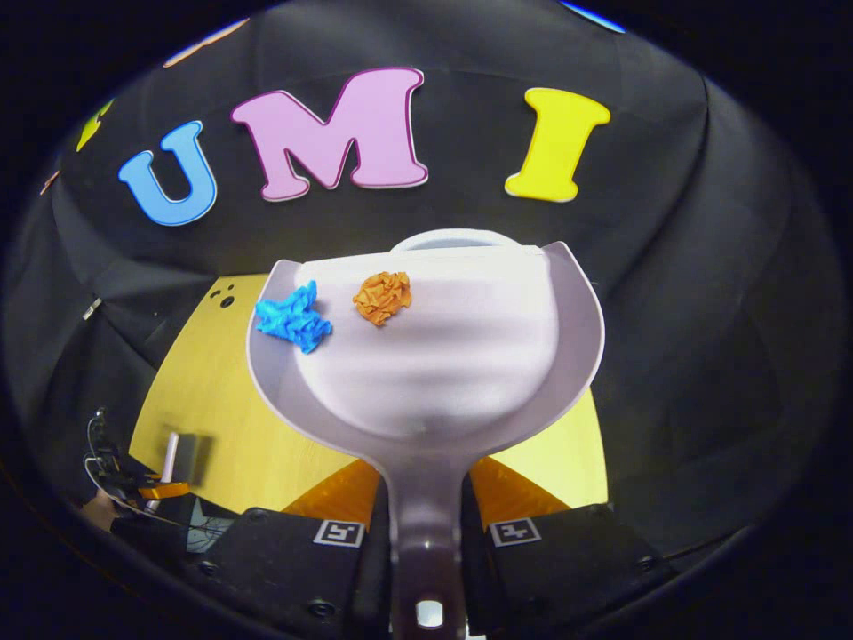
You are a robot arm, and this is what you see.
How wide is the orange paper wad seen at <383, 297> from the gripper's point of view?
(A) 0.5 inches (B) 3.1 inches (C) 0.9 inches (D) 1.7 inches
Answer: (D) 1.7 inches
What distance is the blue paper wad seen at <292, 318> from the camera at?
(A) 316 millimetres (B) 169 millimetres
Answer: (B) 169 millimetres
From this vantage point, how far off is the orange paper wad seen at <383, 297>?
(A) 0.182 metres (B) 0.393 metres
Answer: (A) 0.182 metres
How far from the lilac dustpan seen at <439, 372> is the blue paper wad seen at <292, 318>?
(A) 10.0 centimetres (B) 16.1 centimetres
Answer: (A) 10.0 centimetres
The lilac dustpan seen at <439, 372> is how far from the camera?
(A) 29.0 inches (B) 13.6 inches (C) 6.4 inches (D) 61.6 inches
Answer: (C) 6.4 inches
